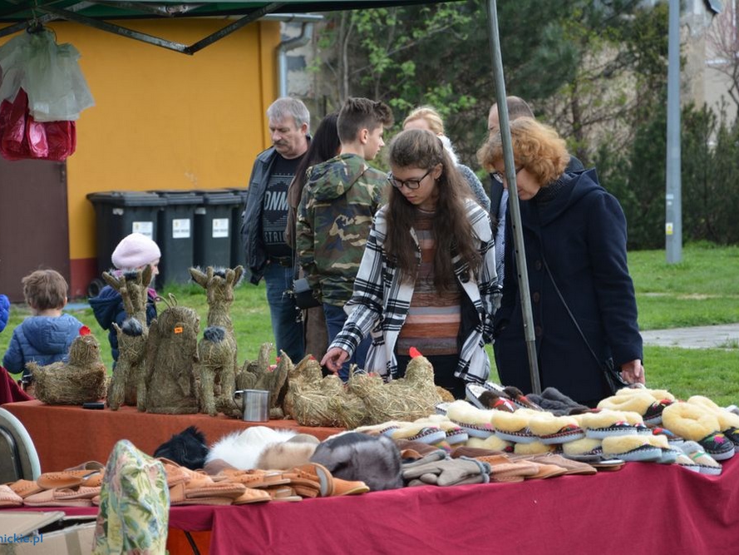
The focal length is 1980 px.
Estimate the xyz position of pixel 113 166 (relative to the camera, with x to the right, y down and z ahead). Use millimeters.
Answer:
(-2950, -1284, 22799)

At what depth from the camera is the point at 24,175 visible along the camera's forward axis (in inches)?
842

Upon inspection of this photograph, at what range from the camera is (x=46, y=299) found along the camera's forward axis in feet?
32.7

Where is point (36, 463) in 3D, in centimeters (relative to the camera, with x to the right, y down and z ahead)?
(-99, 56, 590)

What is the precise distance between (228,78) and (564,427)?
1868 centimetres

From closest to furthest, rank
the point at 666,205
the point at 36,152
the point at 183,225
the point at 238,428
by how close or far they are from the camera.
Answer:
the point at 238,428 → the point at 36,152 → the point at 183,225 → the point at 666,205

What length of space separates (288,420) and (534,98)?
91.3ft

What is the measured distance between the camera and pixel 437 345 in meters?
7.57

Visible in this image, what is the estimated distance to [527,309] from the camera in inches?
286

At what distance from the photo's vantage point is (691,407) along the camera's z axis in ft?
19.9

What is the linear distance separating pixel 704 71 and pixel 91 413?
3780cm

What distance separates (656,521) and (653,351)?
424 inches

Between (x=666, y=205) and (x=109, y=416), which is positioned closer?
(x=109, y=416)

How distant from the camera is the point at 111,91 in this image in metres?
22.6

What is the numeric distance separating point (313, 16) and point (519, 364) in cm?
1661

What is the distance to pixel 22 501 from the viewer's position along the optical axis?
5035 mm

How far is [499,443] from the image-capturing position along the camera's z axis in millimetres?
5851

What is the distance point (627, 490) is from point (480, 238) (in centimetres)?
215

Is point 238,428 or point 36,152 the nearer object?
point 238,428

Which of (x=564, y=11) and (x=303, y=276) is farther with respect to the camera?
(x=564, y=11)

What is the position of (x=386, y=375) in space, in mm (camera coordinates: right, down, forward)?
(63, 375, 7553)

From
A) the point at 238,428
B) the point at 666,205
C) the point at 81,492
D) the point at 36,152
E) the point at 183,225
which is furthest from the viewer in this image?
the point at 666,205

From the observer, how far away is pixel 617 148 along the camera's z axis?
1445 inches
